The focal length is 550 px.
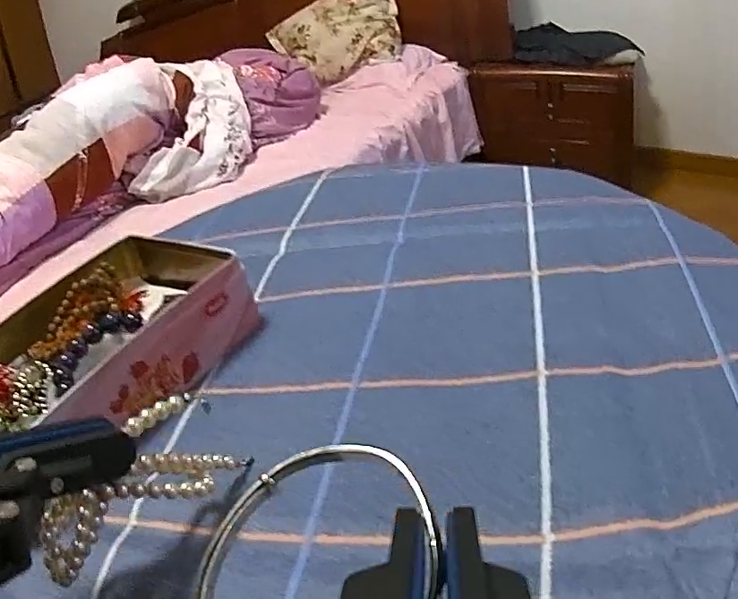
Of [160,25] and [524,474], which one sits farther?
[160,25]

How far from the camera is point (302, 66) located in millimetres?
1418

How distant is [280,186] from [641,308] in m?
0.354

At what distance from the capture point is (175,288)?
40.6 centimetres

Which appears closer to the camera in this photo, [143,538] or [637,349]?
[143,538]

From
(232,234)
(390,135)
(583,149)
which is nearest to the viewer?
(232,234)

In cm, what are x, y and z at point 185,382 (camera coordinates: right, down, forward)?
(-10.6, 4.5, 30.3)

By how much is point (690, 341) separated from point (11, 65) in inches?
138.52

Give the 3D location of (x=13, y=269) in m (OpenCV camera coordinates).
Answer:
(-0.728, -0.089, 0.958)

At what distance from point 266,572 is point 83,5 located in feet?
11.015

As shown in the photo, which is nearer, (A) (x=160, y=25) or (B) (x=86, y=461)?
(B) (x=86, y=461)

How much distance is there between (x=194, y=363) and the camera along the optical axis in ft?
1.008

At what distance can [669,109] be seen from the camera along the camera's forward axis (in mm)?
1789

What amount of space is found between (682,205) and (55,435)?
6.254ft

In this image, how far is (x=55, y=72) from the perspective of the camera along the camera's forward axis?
2848 mm

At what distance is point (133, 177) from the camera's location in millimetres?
1165

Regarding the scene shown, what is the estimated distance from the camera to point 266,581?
188 mm

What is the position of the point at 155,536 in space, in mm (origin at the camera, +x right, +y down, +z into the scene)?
(-99, 102, 217)

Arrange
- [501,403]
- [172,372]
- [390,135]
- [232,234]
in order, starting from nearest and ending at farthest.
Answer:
[501,403] < [172,372] < [232,234] < [390,135]

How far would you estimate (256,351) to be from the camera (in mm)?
321

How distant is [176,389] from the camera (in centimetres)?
29.9

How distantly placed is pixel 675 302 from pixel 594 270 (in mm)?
56

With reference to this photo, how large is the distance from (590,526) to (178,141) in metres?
1.182
